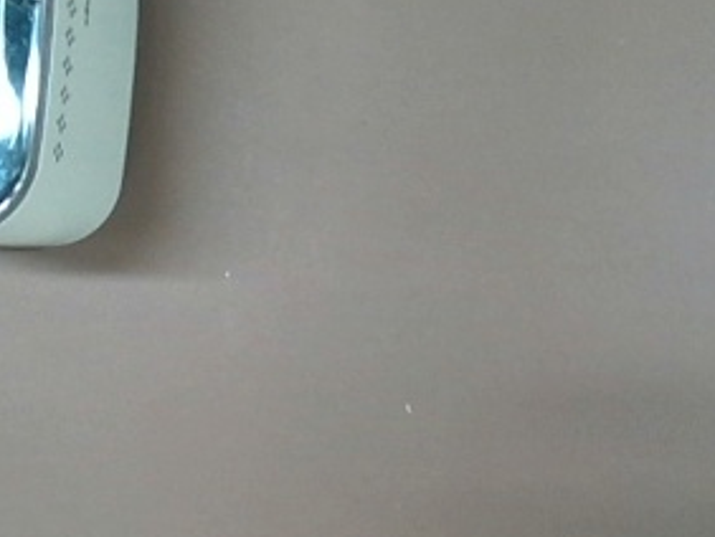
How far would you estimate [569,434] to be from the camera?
2.009 ft

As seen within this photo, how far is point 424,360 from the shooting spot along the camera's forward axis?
0.613 m

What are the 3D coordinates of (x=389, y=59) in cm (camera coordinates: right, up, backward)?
(1.9, 12.5, -61.4)

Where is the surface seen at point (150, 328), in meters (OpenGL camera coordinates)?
(-0.129, -0.038, -0.616)

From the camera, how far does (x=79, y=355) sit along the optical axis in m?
0.616

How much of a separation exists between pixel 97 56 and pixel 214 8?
12.1cm

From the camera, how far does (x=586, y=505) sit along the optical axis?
2.008 ft

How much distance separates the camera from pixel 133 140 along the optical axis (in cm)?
61.6

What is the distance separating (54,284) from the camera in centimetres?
61.7

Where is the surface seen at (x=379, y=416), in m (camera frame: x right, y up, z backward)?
(0.014, -0.094, -0.614)

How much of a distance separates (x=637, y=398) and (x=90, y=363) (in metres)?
0.345

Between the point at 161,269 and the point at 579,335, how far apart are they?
0.865ft

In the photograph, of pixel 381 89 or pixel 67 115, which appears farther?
pixel 381 89

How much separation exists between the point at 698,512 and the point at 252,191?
34.8 centimetres

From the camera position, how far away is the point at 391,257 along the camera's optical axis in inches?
24.17

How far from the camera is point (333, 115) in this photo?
0.615 meters

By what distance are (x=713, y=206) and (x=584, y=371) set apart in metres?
0.129

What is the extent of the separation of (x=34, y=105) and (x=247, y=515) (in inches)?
11.65

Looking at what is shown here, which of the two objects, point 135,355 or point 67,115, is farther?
point 135,355

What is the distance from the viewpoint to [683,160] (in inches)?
24.11

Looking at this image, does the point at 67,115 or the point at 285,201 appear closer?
the point at 67,115
